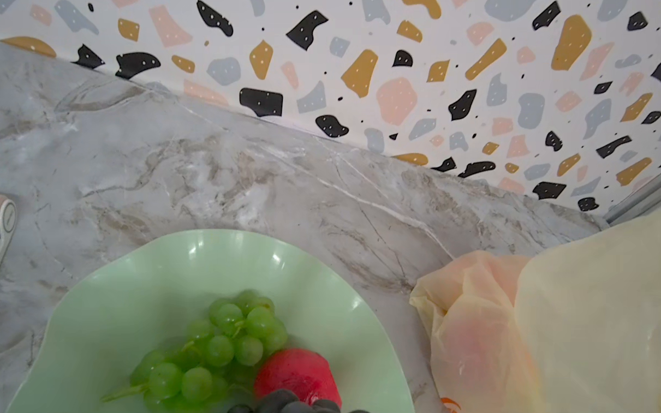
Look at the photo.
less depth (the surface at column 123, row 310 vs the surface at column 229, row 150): the surface at column 123, row 310
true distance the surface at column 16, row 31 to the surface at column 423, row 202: 49.1 centimeters
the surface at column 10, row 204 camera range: 25.0 centimeters
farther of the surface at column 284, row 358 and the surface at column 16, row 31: the surface at column 16, row 31
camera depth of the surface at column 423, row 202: 49.6 centimeters
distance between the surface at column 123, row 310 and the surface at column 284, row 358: 10.5 centimeters
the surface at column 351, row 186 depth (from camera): 45.6 centimeters
